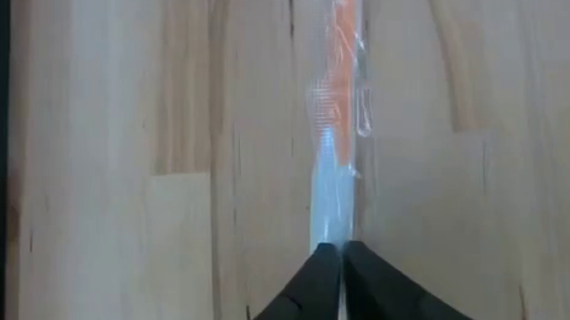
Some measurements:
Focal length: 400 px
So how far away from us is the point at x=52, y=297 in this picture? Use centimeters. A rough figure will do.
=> 14cm
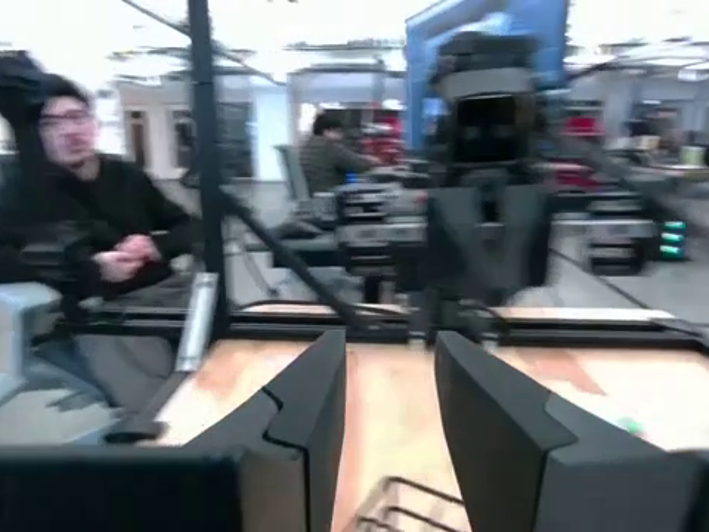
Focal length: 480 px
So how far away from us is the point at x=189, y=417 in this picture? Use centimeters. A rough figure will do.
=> 54cm
